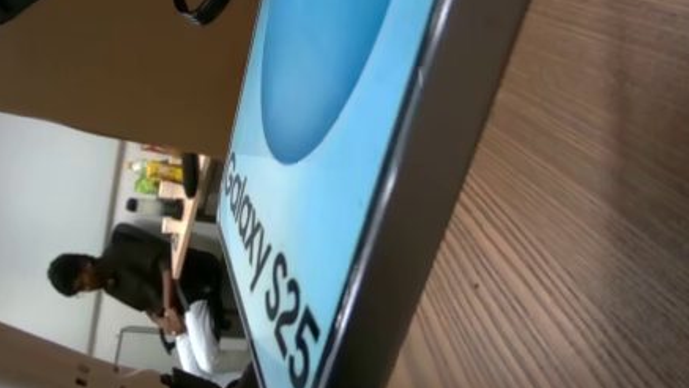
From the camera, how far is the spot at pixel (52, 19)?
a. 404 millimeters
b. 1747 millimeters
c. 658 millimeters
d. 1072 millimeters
c.

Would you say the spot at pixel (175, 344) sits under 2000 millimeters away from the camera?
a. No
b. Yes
a.

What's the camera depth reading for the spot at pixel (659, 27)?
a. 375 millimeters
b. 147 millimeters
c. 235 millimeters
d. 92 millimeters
c.

